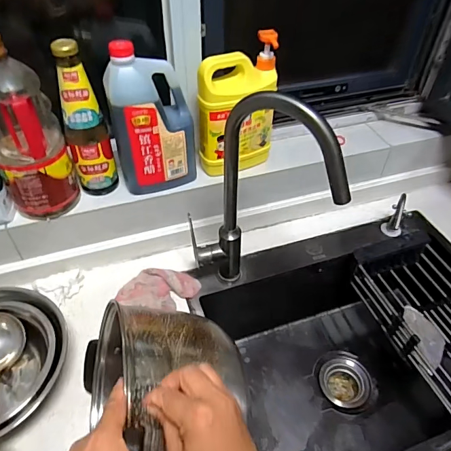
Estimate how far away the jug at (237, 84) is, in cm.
72.5
